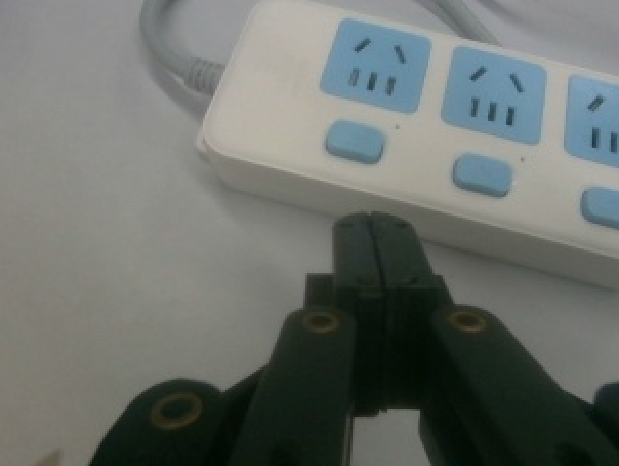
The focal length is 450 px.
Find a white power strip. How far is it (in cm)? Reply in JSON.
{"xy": [470, 128], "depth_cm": 14.9}
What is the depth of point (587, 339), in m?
0.157
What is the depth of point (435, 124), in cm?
14.9
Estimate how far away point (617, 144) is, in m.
0.150
